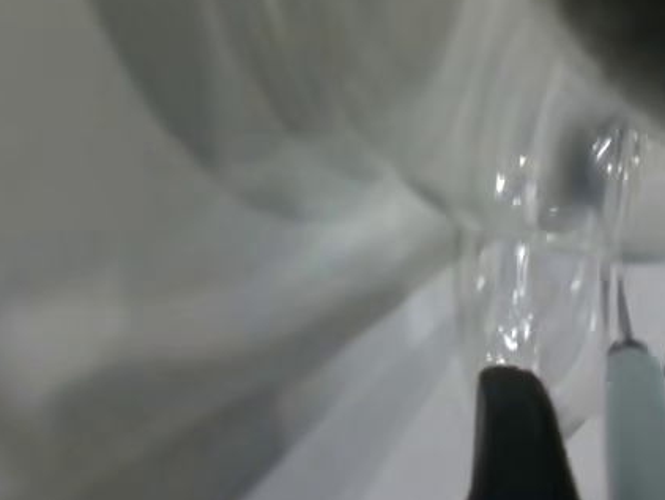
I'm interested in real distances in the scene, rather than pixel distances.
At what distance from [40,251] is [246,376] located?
1.55 inches

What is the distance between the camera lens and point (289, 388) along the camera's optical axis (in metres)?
0.136

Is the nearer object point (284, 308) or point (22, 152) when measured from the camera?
point (22, 152)

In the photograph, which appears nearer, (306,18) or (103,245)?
(103,245)

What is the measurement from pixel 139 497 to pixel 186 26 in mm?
54

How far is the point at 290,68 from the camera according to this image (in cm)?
12.6

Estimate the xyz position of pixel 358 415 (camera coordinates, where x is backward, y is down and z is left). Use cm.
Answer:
(-15.4, 2.6, -0.4)

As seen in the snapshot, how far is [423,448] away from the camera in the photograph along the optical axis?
175mm

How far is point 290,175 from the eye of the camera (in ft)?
0.427

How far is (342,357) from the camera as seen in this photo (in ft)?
0.484

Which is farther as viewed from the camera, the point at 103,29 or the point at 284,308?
the point at 284,308

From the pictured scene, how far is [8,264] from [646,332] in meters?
0.250

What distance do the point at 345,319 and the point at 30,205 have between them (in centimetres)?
6.4

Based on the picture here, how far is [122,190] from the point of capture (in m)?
0.104

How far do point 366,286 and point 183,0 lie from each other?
5.9 centimetres

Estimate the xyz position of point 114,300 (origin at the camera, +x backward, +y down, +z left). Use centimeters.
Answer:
(-10.5, 0.5, 2.3)

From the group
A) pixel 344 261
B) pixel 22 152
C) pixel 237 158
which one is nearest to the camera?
pixel 22 152

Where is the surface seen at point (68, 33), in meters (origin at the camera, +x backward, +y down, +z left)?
(-0.095, -0.021, 0.026)

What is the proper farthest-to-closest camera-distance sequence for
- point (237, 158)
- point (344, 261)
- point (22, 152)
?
1. point (344, 261)
2. point (237, 158)
3. point (22, 152)

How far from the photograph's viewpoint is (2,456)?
3.70 inches

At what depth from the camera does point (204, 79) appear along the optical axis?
0.371 feet

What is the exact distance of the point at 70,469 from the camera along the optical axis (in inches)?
4.00
